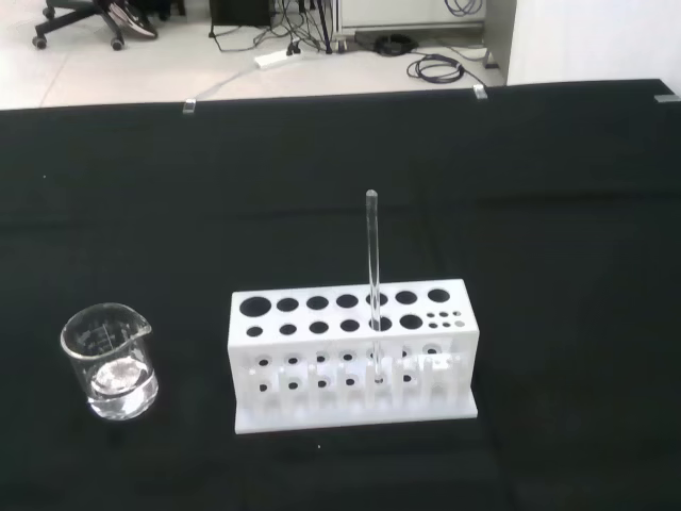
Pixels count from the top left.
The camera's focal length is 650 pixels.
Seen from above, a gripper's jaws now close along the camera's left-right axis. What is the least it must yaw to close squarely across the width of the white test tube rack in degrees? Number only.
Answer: 88
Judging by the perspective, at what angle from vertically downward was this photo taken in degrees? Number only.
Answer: 49
